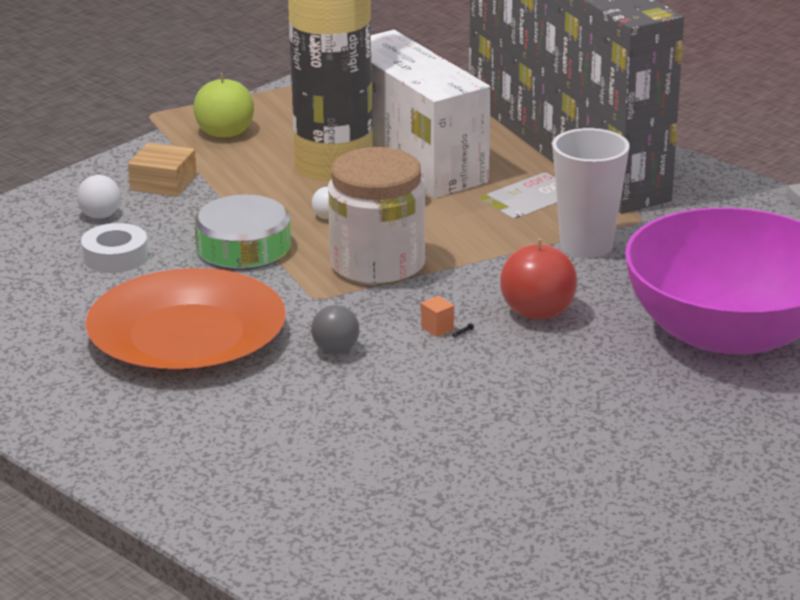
Query: Next, the distance between the card at 523,196 and the plate at 185,318.
Result: It's about 1.2 feet.
Query: What's the distance from my viewpoint to the card at 523,196?
Result: I'd estimate 6.2 feet.
Query: Work out which of the spot at pixel 444,45 and the spot at pixel 176,497 is closer to the camera.
Result: The spot at pixel 176,497 sits closer.
Query: How much is the distance from the spot at pixel 594,191 to the box at 586,78?
Result: I get 0.5 feet.
